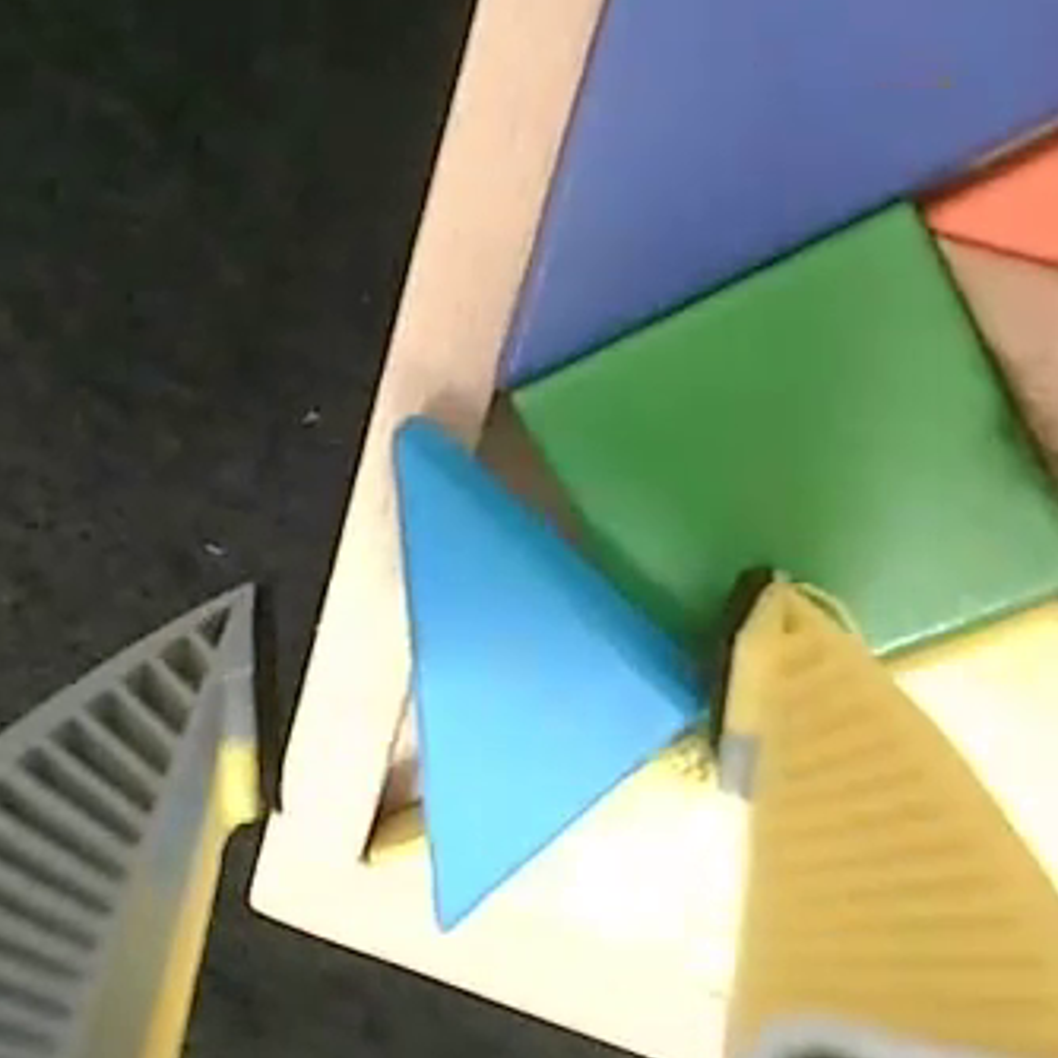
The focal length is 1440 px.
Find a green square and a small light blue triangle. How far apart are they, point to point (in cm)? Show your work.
Green square: pixel (809, 435), depth ≈ 12.1 cm
Small light blue triangle: pixel (524, 657), depth ≈ 12.5 cm
Difference in the image plane ≈ 3.0 cm
Depth difference = 12.5 − 12.1 = 0.4 cm
Straight-line distance = √(difference in the image plane² + depth difference²) = √(3.0² + 0.4²) = 3.0 cm
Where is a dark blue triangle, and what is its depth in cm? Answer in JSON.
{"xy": [825, 23], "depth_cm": 11.3}
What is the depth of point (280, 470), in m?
0.14
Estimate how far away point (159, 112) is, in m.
0.13
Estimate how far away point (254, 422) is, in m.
0.14
